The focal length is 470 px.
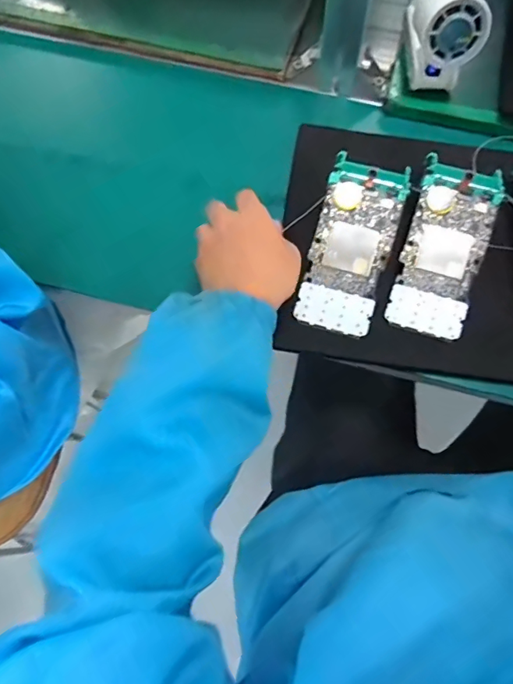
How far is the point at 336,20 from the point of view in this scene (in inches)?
17.37

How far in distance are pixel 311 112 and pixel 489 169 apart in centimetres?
20.0

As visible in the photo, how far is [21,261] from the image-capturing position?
49.7cm

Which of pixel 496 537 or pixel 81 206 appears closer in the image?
pixel 496 537

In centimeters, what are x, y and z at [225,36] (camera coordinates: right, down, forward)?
(-4.6, -45.8, 70.1)

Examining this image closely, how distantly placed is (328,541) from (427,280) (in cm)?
24.6

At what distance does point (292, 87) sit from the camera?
517mm

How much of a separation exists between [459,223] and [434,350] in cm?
11.5

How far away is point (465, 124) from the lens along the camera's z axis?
49.0 cm

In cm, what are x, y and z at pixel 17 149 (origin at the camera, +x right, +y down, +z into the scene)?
(-24.1, -19.4, 47.9)

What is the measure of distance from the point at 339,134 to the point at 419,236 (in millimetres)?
149

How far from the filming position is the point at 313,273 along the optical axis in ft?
1.35

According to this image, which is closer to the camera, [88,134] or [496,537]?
[496,537]

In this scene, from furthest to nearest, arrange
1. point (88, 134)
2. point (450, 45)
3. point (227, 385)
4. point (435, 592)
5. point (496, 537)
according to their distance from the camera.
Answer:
point (88, 134) > point (450, 45) > point (496, 537) > point (435, 592) > point (227, 385)

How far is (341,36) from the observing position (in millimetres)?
456

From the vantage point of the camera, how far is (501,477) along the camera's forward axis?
0.44 metres

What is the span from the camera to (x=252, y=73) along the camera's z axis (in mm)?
518

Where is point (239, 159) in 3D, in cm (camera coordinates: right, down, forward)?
(-1.9, -20.6, 52.5)

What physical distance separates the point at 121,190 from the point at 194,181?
8.0 cm

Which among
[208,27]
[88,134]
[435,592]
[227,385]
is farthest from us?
[208,27]

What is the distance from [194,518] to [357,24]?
0.46 meters

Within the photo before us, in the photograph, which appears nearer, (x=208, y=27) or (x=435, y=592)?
(x=435, y=592)

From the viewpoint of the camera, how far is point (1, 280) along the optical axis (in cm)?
39.1
